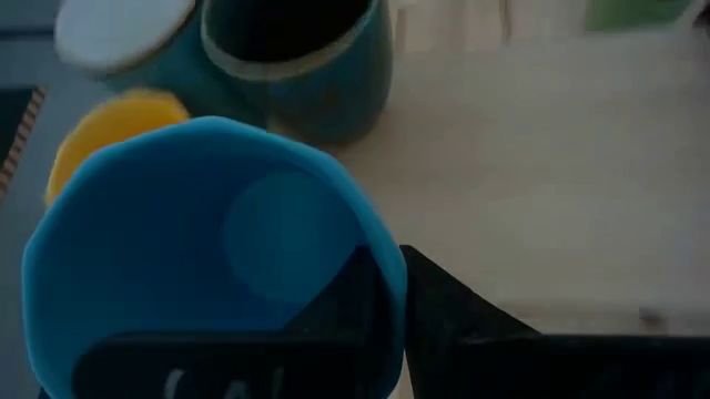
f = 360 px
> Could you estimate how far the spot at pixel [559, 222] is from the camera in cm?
~23.2 cm.
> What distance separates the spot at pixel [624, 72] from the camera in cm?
~25.4 cm.
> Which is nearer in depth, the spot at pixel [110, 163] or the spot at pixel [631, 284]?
The spot at pixel [110, 163].
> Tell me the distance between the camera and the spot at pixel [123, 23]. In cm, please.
~19.7 cm.
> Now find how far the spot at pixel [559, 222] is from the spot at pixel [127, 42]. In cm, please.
~27.6 cm.
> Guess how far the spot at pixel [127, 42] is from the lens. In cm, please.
~19.1 cm.
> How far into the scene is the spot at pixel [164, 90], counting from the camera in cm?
~20.9 cm.
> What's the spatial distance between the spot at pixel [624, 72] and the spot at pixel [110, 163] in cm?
~31.4 cm.
